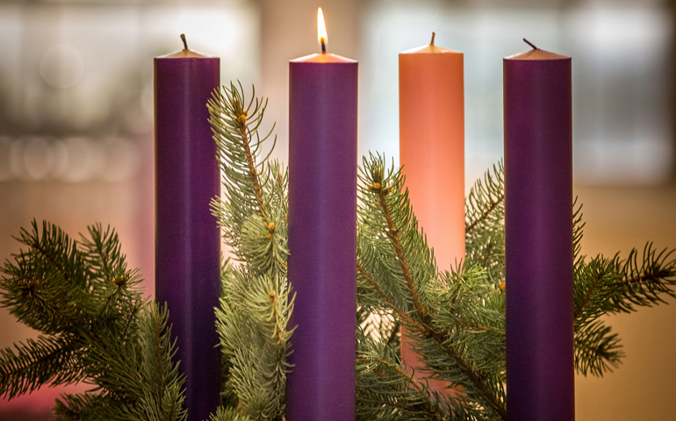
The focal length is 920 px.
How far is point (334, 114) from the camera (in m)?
0.537
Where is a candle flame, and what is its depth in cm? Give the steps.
Pixel: (321, 28)
Opposite edges: (319, 8), (323, 49)
Span in pixels = √((323 - 319)² + (49 - 8)²) = 41 px
Real span ≈ 2.6 cm
Depth = focal length · real span / span in pixels = 920 · 2.6 / 41 = 58.3 cm
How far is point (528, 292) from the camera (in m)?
0.554
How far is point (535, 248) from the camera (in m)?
0.554
